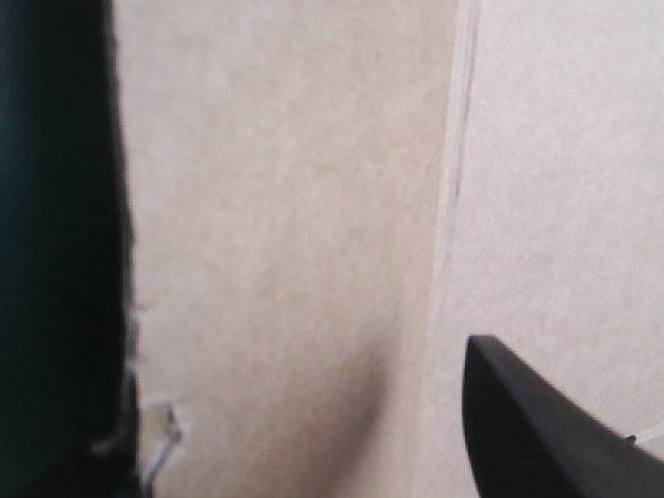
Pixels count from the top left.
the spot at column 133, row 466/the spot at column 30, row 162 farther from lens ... the spot at column 30, row 162
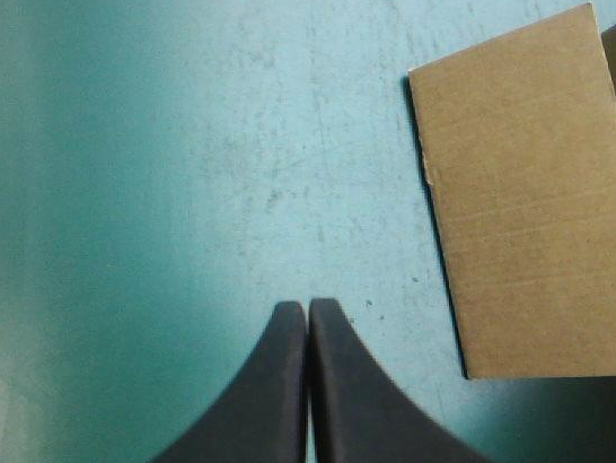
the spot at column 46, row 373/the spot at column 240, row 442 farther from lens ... the spot at column 46, row 373
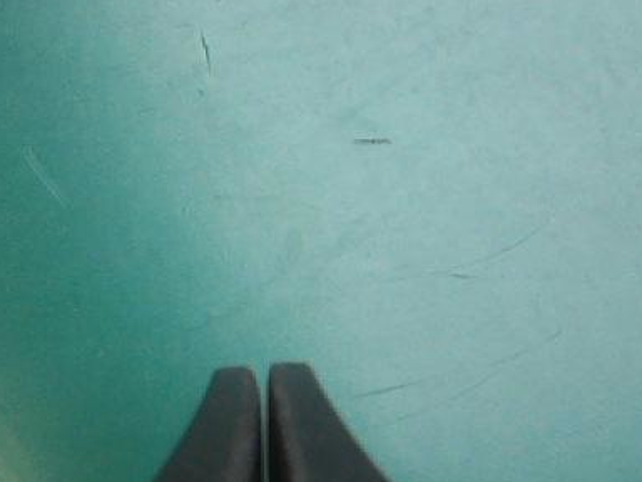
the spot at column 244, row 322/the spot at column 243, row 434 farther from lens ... the spot at column 244, row 322
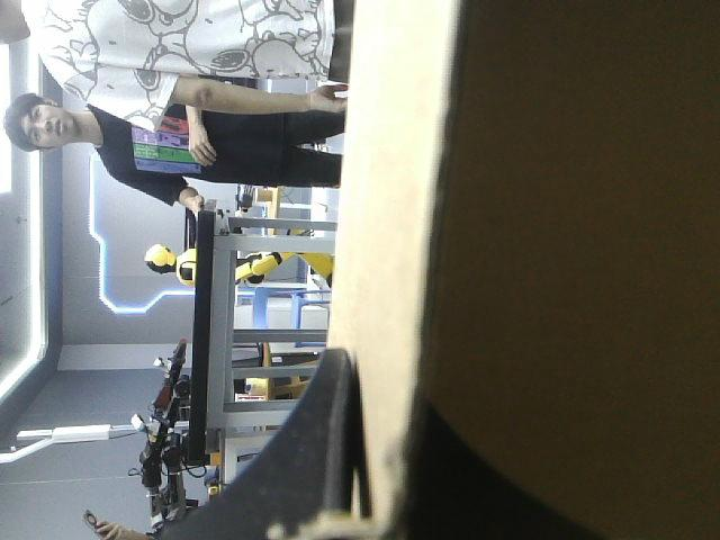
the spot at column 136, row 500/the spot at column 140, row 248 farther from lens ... the spot at column 140, row 248
